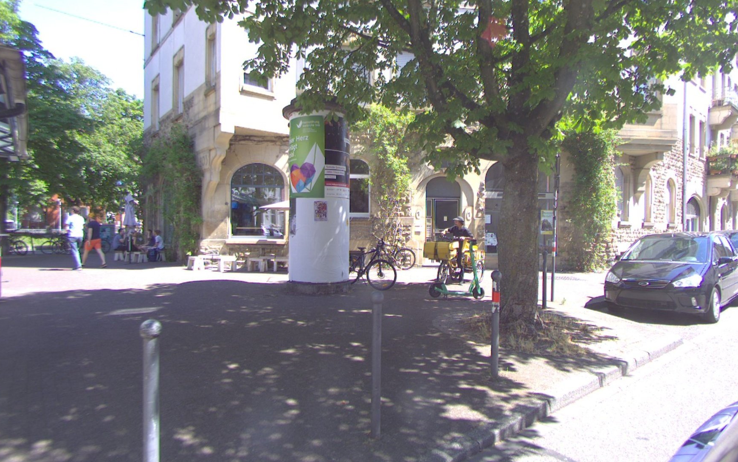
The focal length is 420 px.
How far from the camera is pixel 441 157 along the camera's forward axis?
20.5 feet

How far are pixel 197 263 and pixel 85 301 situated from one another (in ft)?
17.6

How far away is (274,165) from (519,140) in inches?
388

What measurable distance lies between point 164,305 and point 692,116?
25.1 m

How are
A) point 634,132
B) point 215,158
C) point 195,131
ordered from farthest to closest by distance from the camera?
1. point 634,132
2. point 195,131
3. point 215,158

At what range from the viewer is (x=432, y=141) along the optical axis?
5.68 meters

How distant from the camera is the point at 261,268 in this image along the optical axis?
12.6 metres

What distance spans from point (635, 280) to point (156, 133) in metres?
18.3

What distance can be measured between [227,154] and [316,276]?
23.1 feet

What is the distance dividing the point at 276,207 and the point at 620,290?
9.48 meters

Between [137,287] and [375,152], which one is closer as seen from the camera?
[137,287]

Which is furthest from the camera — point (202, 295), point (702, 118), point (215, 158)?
point (702, 118)

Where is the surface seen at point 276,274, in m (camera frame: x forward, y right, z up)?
(11.73, -2.59, -1.16)

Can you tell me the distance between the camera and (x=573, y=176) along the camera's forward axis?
15085 millimetres

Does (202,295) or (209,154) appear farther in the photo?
(209,154)

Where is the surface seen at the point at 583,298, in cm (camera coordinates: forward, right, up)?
(884, 446, -135)

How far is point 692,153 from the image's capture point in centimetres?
2132

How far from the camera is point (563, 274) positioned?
1292 cm

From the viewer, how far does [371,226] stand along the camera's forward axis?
565 inches

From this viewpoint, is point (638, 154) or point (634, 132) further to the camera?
point (638, 154)

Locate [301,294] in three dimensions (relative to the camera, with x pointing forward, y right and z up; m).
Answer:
(8.62, -1.38, -1.25)

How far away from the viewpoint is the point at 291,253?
9122 mm

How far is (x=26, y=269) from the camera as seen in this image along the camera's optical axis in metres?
12.6
